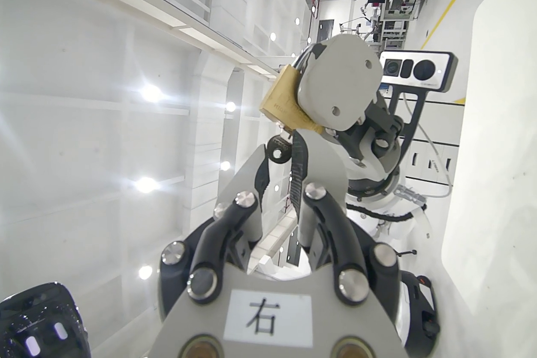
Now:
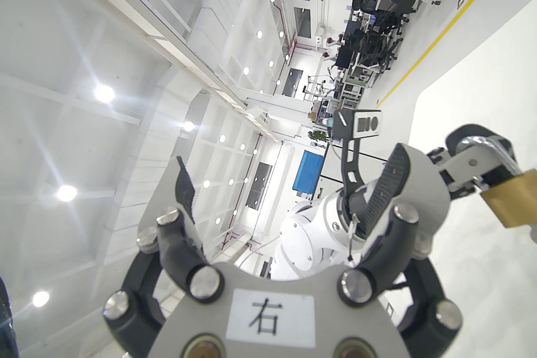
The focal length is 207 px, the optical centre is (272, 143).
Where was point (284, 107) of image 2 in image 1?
hidden
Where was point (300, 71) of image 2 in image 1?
[331, 21]
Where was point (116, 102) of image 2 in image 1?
[164, 98]
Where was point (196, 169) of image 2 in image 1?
[247, 145]
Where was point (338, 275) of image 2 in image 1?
on the gripper
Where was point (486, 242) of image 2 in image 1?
out of view
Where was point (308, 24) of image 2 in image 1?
out of view
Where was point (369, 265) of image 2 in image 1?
on the gripper
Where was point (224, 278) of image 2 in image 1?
on the gripper
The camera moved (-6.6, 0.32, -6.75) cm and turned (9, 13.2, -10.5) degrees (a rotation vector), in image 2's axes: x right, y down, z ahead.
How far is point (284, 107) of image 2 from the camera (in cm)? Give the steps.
In image 1: hidden, so can't triangulate
Depth by eye ≈ 610.7 cm
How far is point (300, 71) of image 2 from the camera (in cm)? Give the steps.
In image 1: (331, 21)
Lens distortion: small
Without the rotation = (331, 21) rotated by (-9, -13.2, 10.5) degrees = (296, 73)
Disparity in x = 296 - 300 = -4 px, too small to triangulate
Depth by eye ≈ 773.4 cm
